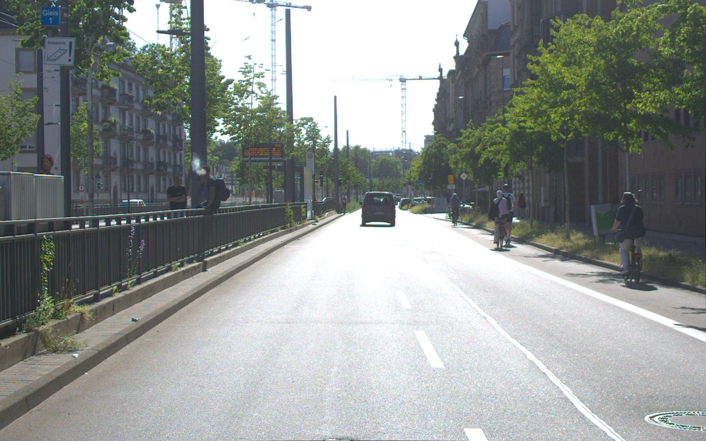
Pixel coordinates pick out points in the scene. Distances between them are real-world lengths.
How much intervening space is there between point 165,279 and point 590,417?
1025cm

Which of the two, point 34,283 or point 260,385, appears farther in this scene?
point 34,283

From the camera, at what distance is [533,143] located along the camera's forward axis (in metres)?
51.1

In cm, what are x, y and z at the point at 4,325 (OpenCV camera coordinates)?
(-278, 87, 1012)

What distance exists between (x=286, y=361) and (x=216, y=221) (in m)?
13.0

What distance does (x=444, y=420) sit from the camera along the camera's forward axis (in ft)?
29.3

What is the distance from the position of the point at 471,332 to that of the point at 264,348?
9.46ft

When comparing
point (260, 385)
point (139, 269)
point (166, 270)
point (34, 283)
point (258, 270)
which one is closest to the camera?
point (260, 385)

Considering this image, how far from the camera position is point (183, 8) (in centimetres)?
2920

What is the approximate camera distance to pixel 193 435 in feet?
27.0

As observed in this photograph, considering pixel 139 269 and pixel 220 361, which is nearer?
pixel 220 361

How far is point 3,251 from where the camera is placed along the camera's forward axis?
33.3 feet

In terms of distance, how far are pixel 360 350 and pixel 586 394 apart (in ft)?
10.2

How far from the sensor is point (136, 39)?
1722 centimetres

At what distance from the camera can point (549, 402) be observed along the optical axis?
972 cm

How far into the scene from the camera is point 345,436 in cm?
824

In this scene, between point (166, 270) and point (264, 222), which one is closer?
point (166, 270)

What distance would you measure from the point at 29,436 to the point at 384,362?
446 cm

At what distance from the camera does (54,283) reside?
11.7 metres

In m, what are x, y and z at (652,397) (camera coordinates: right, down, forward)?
(2.44, 1.45, 10.18)

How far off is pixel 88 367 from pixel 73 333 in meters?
1.65

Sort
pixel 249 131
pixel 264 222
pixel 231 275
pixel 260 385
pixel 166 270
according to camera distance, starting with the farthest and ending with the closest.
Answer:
pixel 249 131
pixel 264 222
pixel 231 275
pixel 166 270
pixel 260 385

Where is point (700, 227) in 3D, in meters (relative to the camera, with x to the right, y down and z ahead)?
(10.19, 0.34, 36.72)
